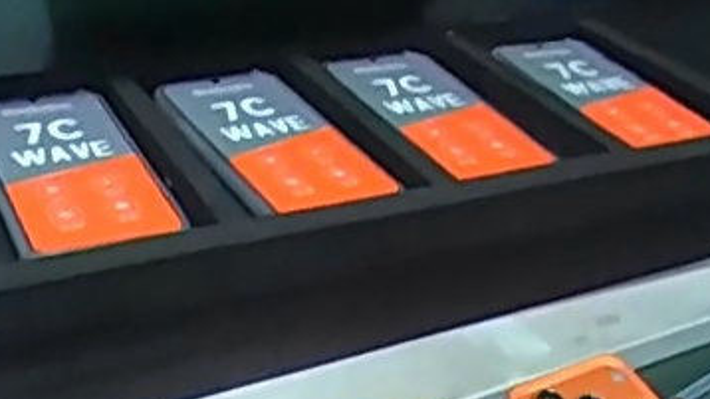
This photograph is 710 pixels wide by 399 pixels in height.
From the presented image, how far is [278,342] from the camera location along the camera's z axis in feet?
1.867

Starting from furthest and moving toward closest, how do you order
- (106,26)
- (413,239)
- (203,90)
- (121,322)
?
(106,26) > (203,90) > (413,239) > (121,322)

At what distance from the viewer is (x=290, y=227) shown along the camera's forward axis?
55.1cm

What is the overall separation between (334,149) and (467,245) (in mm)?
95

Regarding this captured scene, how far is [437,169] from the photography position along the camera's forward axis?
0.592 m

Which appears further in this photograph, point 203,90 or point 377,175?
point 203,90

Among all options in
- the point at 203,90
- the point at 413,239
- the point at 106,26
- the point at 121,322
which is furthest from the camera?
the point at 106,26

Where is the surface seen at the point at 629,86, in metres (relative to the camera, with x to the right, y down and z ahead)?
(0.181, -0.075, 0.742)

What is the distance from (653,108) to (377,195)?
24.4cm

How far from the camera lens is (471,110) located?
0.687m

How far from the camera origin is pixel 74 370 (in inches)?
19.80

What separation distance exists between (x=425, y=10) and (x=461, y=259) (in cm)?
122.7

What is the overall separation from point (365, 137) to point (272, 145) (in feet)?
0.174

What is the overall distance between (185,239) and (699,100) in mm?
363

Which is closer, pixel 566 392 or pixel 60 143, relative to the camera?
pixel 566 392

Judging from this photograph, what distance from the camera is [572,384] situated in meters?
0.542

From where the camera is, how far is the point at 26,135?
0.602m

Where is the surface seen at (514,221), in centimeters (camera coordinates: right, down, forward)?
(8.4, 1.2, 59.2)

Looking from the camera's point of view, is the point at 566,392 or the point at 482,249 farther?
the point at 482,249

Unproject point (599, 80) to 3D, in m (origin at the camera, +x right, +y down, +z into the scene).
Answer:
(0.166, -0.081, 0.761)

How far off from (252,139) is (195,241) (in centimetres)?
11.8

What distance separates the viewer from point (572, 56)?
0.795 m

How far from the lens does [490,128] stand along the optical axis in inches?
26.39
